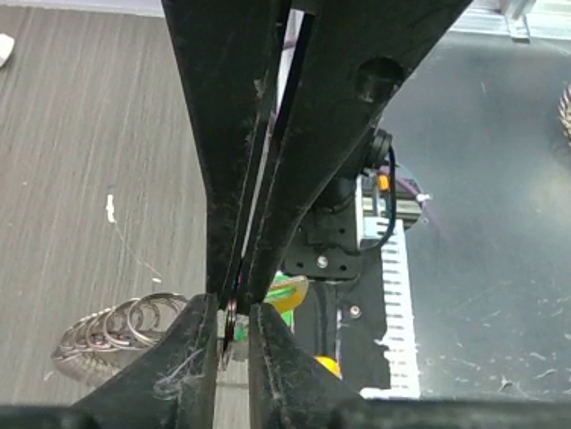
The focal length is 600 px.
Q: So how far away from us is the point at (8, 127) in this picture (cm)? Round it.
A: About 61cm
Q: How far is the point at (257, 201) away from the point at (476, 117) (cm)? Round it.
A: About 61cm
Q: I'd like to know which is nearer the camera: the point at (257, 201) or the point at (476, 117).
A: The point at (257, 201)
